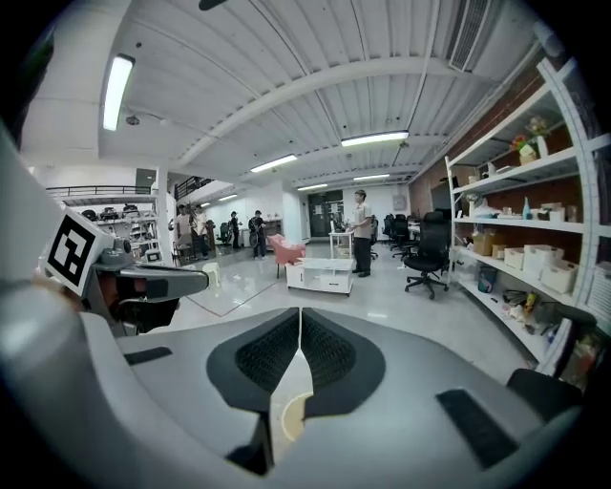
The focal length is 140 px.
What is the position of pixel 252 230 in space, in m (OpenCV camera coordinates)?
(-1.629, -0.305, 4.571)

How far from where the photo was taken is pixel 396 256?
371.9cm

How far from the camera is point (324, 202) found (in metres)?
5.663

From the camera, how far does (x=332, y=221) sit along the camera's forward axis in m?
3.812

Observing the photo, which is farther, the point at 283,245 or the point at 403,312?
the point at 283,245

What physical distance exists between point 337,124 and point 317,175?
305.7cm

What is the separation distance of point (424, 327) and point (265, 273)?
3001 millimetres

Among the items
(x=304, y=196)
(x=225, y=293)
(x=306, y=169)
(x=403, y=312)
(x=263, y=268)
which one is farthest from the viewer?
(x=304, y=196)

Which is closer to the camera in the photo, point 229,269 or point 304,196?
point 229,269

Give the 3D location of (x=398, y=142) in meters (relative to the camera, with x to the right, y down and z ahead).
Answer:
(2.221, -2.244, 2.589)

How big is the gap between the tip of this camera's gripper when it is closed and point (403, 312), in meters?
1.922

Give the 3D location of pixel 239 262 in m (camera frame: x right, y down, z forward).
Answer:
(-2.027, 0.714, 4.386)

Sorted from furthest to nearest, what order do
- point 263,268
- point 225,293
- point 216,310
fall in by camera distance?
1. point 263,268
2. point 225,293
3. point 216,310

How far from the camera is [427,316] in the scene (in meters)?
1.200

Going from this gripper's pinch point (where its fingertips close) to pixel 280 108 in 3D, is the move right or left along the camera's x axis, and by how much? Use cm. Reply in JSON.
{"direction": "left", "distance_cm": 34.5}

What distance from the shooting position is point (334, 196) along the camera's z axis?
552.1 centimetres

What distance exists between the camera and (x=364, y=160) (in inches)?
159.50

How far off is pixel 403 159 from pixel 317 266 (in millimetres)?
4467

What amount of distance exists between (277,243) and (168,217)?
14.220 feet

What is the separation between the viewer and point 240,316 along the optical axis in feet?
5.286

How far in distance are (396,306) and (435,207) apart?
2.650 meters

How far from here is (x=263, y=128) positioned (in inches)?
89.88

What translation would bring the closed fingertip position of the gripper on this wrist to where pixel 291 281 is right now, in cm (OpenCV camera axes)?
(-16.5, 61.4, 216.5)

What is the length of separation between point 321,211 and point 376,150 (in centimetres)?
301.8

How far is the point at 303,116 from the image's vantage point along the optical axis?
207.0 centimetres

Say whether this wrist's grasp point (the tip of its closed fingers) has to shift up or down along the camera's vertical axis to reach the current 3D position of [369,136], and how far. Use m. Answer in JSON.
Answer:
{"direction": "up", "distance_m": 1.896}

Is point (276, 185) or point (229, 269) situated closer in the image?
point (229, 269)
